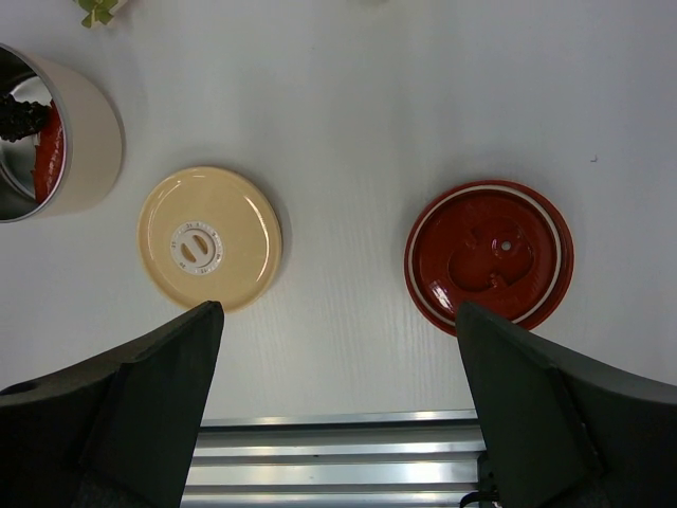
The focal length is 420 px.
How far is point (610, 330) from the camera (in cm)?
30.5
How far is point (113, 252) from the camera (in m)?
0.34
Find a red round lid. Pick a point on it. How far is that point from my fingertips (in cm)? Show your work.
Where the fingertips would meet: at (337, 312), depth ≈ 14.9 cm
Red round lid: at (490, 243), depth ≈ 29.8 cm
Forward = object depth - fingertip depth = 29.8 - 14.9 = 14.9 cm
Right of the fingertips ≈ 10.8 cm
Down from the fingertips ≈ -3.0 cm
Straight-line distance = √(forward² + right² + down²) = √(14.9² + 10.8² + (-3.0)²) = 18.6 cm
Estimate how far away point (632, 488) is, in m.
0.06
